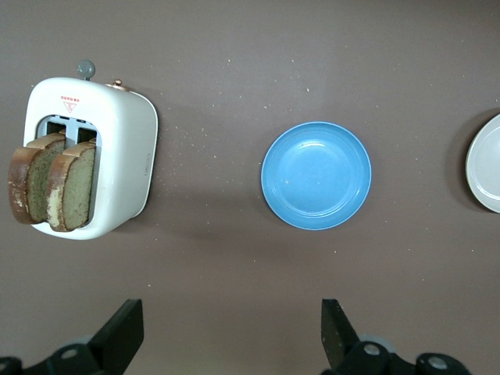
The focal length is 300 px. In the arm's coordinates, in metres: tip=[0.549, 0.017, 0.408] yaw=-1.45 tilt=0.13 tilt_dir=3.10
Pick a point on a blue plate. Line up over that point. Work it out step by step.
Blue plate: at (316, 168)
Where the gripper would land: (251, 176)
Error right in the picture: about 0.122 m
Error up in the picture: about 0.014 m
Picture right, in the arm's axes = (cos(yaw), sin(yaw)) = (cos(-1.45), sin(-1.45)) = (0.121, -0.993)
Picture up, in the arm's axes = (-sin(yaw), cos(yaw)) = (0.993, 0.121)
Move = error right * picture right + error up * picture up = 0.122 * (0.121, -0.993) + 0.014 * (0.993, 0.121) = (0.029, -0.119) m
Target = tip + move = (0.549, 0.017) + (0.029, -0.119) = (0.578, -0.102) m
Distance to move = sqrt(0.029^2 + (-0.119)^2) = 0.122 m
Lined up before moving (within 0.02 m)? 0.122 >= 0.02, so no
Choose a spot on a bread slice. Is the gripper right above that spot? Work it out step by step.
Bread slice: at (32, 160)
Where the gripper would land: (251, 176)
Error right in the picture: about -0.245 m
Error up in the picture: about 0.060 m
Picture right, in the arm's axes = (cos(yaw), sin(yaw)) = (cos(-1.45), sin(-1.45)) = (0.121, -0.993)
Picture up, in the arm's axes = (-sin(yaw), cos(yaw)) = (0.993, 0.121)
Move = error right * picture right + error up * picture up = -0.245 * (0.121, -0.993) + 0.060 * (0.993, 0.121) = (0.030, 0.251) m
Target = tip + move = (0.549, 0.017) + (0.030, 0.251) = (0.579, 0.268) m
Distance to move = sqrt(0.030^2 + 0.251^2) = 0.253 m
Lined up (within 0.02 m)? 0.253 >= 0.02, so no
